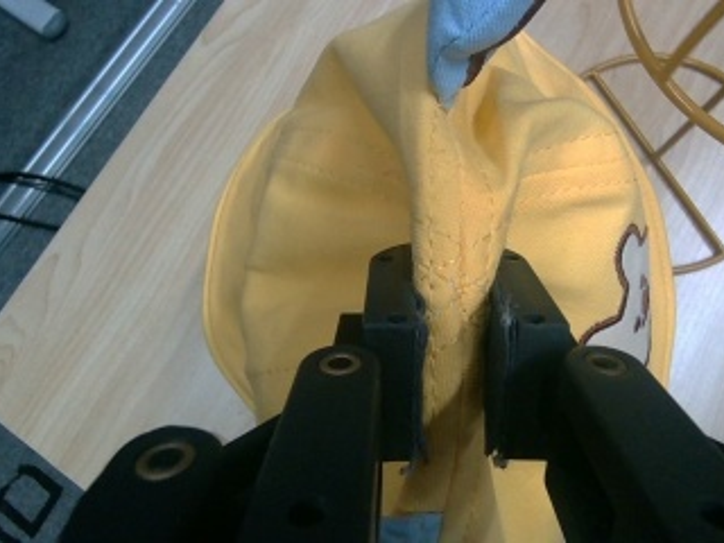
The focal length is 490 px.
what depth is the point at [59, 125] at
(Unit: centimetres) 117.6 cm
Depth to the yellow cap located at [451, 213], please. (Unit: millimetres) 88 mm
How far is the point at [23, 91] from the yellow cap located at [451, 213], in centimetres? 144.3 cm
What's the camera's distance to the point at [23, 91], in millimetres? 1210 mm
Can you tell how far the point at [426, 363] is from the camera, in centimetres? 8.7 cm
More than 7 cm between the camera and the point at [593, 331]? yes
